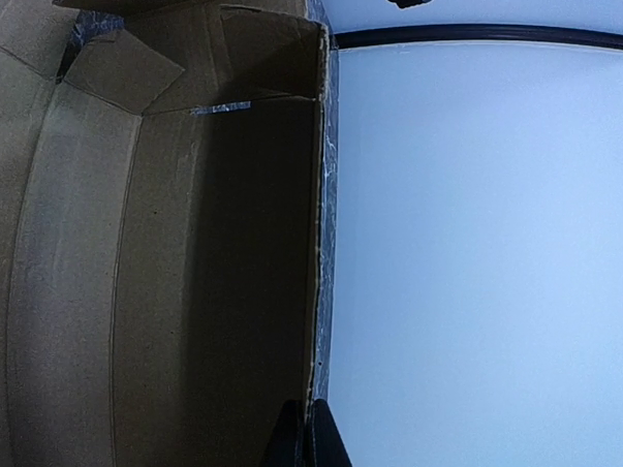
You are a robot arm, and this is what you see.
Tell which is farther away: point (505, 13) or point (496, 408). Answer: point (505, 13)
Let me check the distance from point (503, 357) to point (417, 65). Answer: roughly 63.1 centimetres
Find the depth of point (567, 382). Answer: roughly 49.6 centimetres
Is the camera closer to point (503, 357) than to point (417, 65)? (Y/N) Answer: Y
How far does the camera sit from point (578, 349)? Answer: roughly 50.4 centimetres
